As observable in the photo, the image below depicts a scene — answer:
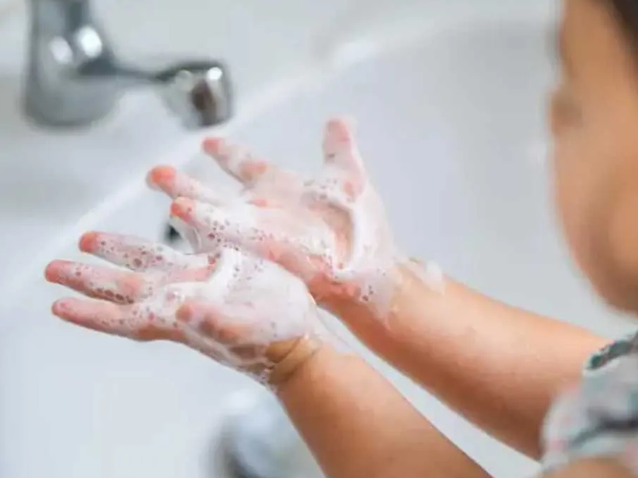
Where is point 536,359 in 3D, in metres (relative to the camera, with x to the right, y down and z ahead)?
(0.11, 0.06, 0.60)

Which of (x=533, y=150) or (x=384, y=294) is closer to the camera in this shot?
(x=384, y=294)

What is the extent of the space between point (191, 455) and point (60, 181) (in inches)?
7.4

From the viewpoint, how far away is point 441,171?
2.82 feet

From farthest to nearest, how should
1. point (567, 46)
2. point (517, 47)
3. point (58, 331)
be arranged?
point (517, 47) → point (58, 331) → point (567, 46)

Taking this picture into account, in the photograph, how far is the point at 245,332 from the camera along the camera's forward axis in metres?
0.55

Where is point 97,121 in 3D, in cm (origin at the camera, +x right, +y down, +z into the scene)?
(-13, -7, 73)

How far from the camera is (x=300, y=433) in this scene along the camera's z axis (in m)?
0.58

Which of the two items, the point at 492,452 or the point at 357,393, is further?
the point at 492,452

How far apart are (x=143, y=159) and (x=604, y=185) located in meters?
0.38

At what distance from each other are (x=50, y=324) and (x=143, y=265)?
0.13 m

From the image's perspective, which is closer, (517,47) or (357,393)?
(357,393)

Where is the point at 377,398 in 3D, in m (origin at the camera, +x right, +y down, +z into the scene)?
(0.03, 0.07, 0.57)

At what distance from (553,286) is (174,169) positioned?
0.36 m

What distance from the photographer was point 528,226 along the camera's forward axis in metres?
0.88

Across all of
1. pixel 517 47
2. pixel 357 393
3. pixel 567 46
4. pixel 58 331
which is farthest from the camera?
pixel 517 47

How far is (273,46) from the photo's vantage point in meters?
0.79

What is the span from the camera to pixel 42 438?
67 cm

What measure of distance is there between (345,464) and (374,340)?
3.5 inches

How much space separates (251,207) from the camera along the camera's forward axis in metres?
0.61

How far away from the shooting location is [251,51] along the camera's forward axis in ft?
2.57

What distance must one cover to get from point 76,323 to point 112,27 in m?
0.29

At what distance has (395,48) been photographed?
823mm
